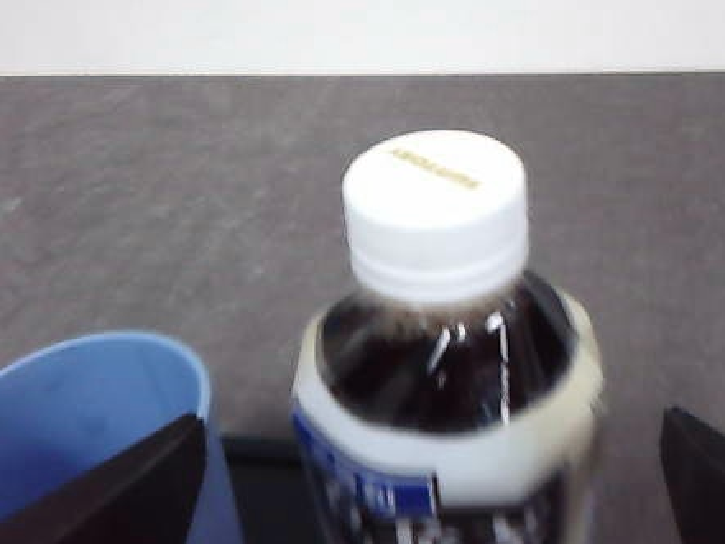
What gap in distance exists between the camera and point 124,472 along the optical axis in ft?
0.337

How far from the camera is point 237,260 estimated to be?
0.466 m

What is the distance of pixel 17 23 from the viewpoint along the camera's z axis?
2.324 feet

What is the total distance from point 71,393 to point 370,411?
0.167 meters

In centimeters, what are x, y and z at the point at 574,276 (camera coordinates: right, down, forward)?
(12.0, 0.3, 41.2)

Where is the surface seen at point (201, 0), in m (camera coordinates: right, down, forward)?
(-0.139, -0.236, 0.658)

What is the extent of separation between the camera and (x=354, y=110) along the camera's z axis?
2.017ft

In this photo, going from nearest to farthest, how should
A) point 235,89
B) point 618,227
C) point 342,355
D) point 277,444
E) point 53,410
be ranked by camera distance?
point 342,355, point 53,410, point 277,444, point 618,227, point 235,89

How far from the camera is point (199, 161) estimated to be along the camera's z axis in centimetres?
57.0

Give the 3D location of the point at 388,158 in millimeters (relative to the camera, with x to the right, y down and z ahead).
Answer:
(4, -19, 125)

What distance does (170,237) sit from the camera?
0.494 metres

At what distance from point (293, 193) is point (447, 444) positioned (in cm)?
41.2

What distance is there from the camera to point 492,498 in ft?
0.411

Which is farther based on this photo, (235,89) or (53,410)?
(235,89)

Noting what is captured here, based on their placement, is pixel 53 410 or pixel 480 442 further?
pixel 53 410

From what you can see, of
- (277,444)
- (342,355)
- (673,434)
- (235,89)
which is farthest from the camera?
(235,89)

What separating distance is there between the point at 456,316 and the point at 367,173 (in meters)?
0.028

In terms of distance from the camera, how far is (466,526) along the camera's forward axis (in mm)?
130

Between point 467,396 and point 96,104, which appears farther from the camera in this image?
point 96,104

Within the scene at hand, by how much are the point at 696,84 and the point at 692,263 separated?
246mm

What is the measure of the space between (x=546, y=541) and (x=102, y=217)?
0.447m

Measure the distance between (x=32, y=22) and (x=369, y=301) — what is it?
68.7 cm

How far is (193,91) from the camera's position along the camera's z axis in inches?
26.69
